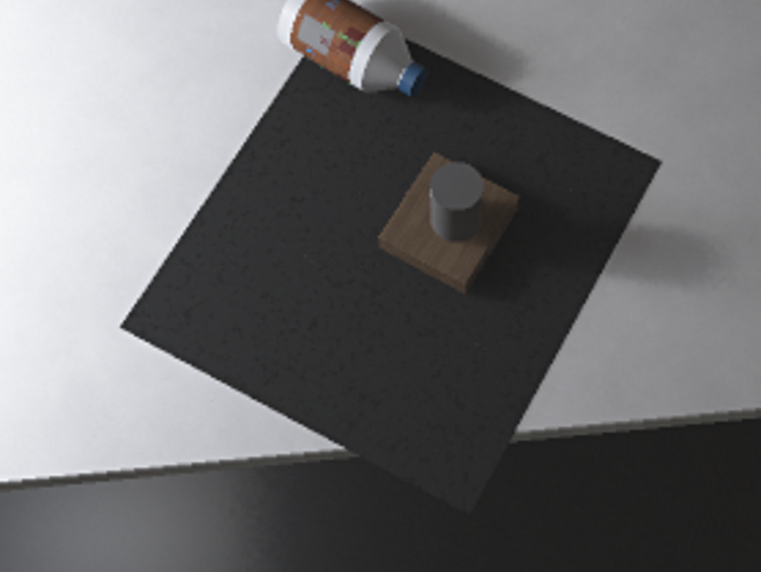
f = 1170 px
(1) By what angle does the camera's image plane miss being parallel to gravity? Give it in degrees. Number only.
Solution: 67
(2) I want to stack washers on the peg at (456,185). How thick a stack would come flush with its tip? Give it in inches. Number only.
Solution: 2.7
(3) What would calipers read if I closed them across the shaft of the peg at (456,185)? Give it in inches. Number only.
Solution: 1.8
